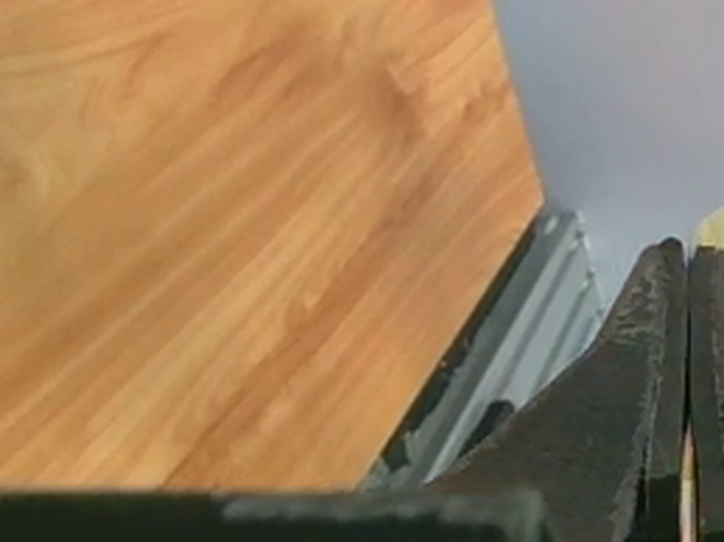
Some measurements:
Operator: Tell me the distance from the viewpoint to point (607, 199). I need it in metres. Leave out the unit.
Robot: 0.782
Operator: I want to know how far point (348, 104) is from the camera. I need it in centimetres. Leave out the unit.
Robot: 52.2
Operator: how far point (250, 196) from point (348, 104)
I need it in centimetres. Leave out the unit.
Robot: 9.0
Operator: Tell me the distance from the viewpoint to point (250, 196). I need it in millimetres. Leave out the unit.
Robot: 450
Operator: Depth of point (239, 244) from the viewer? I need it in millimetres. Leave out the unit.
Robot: 440
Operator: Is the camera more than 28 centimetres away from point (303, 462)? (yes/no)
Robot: Yes
